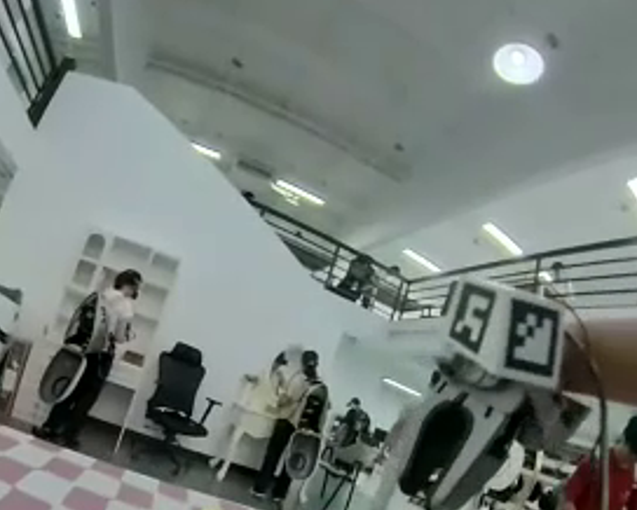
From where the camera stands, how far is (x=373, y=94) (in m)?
6.319

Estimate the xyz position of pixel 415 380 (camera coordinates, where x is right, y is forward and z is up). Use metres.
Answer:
(2.005, 6.969, -2.324)

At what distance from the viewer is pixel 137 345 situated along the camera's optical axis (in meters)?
2.948

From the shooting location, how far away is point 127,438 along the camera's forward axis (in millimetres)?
2738

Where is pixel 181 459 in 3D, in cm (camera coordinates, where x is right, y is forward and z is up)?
(-122.4, 281.1, -193.3)

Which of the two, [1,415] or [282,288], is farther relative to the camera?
[282,288]

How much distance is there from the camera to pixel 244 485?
2.894 meters

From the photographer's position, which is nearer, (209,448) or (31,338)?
(31,338)

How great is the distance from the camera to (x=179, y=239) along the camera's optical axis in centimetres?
346.1

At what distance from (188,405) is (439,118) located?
5.843 meters

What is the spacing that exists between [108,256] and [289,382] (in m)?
2.256

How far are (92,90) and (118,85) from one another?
28.9cm

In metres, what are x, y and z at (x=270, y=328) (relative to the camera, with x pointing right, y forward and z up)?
(-0.486, 3.753, -0.766)

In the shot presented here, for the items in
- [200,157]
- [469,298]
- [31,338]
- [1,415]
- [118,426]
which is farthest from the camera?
[200,157]

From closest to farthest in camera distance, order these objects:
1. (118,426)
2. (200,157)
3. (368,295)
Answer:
(118,426) → (200,157) → (368,295)

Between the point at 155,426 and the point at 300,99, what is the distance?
6098 millimetres

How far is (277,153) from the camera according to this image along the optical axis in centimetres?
822.0

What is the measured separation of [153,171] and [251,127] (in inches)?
175.91

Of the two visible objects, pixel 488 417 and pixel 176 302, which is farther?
pixel 176 302

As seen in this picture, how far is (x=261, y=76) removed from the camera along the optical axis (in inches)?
254.18

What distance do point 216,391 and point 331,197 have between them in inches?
261.38

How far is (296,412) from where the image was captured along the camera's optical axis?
129.65 inches

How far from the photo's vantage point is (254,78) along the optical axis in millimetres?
6549
